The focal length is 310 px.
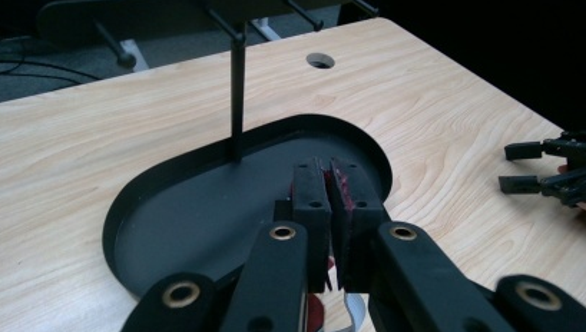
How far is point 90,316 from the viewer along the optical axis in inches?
9.53

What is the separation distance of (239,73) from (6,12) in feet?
5.16

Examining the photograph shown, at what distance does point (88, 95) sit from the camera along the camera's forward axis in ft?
1.31

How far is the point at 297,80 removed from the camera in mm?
481

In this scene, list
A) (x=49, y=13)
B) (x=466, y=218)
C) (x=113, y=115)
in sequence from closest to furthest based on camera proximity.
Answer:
1. (x=49, y=13)
2. (x=466, y=218)
3. (x=113, y=115)

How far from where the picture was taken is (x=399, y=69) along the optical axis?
54.7 centimetres

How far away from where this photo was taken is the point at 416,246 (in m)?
0.07

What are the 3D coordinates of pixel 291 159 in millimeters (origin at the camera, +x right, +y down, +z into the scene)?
(-2, -8, 373)

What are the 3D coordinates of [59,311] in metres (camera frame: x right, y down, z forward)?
(-0.182, 0.114, 0.241)

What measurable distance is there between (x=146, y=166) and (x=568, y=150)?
494 mm

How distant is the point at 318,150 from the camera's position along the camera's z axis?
0.39 m

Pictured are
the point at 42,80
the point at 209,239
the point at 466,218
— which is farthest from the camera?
the point at 42,80

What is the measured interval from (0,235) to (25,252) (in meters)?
0.03

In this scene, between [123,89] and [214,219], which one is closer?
[214,219]

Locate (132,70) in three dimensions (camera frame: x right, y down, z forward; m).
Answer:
(-0.730, -0.433, 1.410)

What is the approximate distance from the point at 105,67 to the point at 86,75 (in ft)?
0.29

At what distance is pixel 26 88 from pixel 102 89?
1.22 m

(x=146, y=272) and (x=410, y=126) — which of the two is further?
(x=410, y=126)

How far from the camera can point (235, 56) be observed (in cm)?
24.8

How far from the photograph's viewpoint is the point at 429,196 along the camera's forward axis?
1.211 ft

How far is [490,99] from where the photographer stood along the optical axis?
20.79 inches

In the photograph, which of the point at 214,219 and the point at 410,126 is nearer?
the point at 214,219

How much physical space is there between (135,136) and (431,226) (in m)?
0.35
